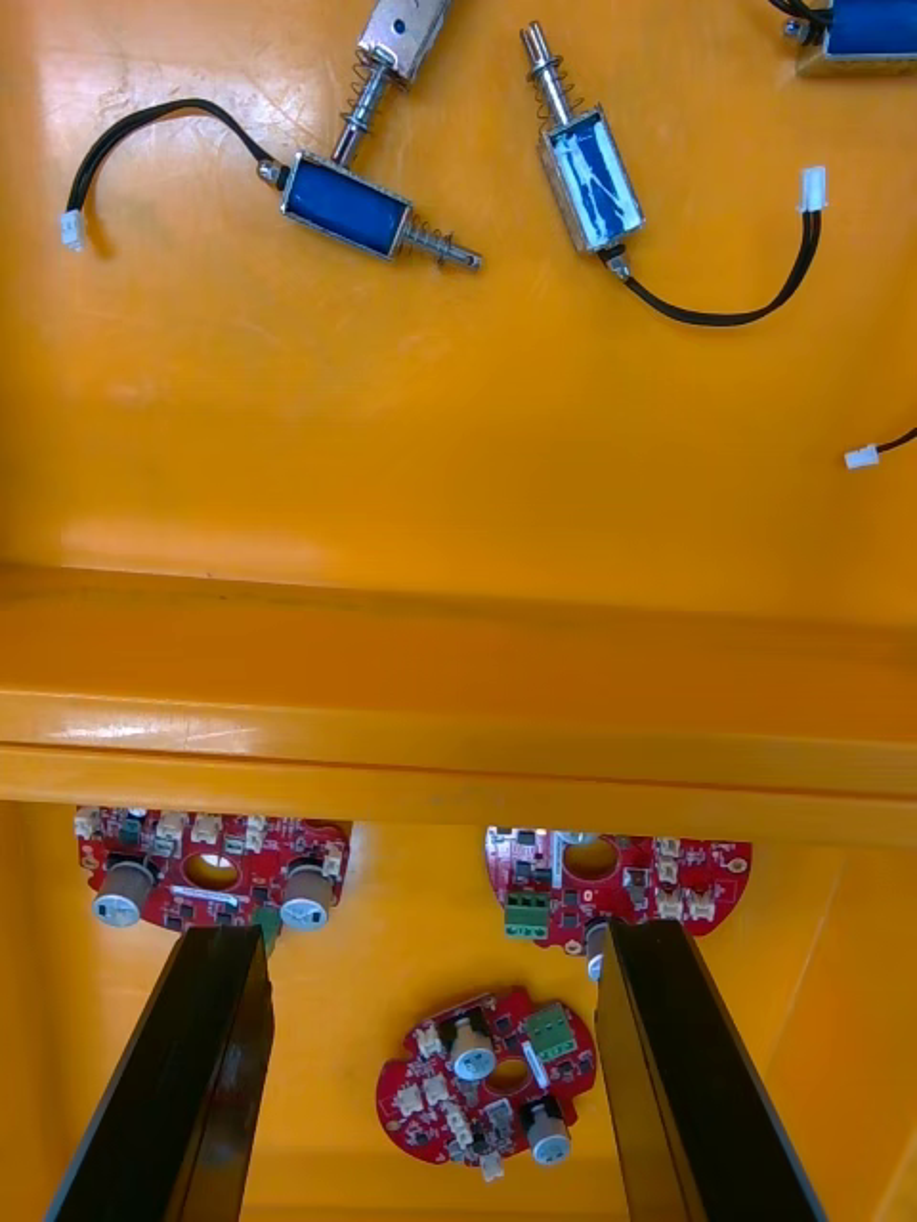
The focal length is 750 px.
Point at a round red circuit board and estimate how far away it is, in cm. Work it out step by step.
Pixel: (535, 884)
Edges: (494, 887), (736, 903)
Size in pixels = sqrt((736 - 494)**2 + (903 - 887)**2) = 243 px
True size ~ 8.5 cm
Distance from the camera = focal length * true size / size in pixels = 750 * 8.5 / 243 = 26.2 cm
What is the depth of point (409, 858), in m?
0.271
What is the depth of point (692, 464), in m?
0.222
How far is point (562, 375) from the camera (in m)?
0.212
